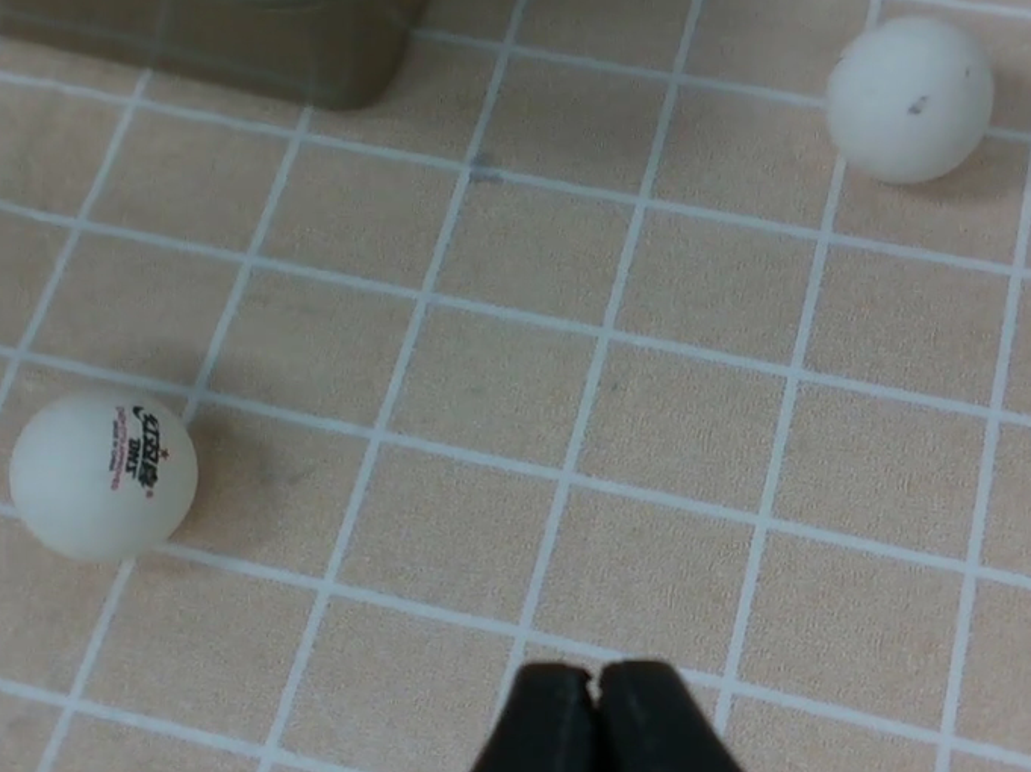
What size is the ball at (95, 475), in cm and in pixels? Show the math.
Real size ≈ 3.9 cm
Edge pixels: (9, 475), (197, 475)
Apparent size = 197 - 9 = 188 px
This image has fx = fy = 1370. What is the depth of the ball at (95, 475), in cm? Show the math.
Distance = focal length × real size / apparent size = 1370 × 3.9 / 188 = 28.4 cm
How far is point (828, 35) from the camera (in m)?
0.37
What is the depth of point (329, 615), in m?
0.32
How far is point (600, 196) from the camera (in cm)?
35.7
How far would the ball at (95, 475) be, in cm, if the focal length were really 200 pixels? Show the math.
Distance = focal length × real size / apparent size = 200 × 3.9 / 188 = 4.1 cm
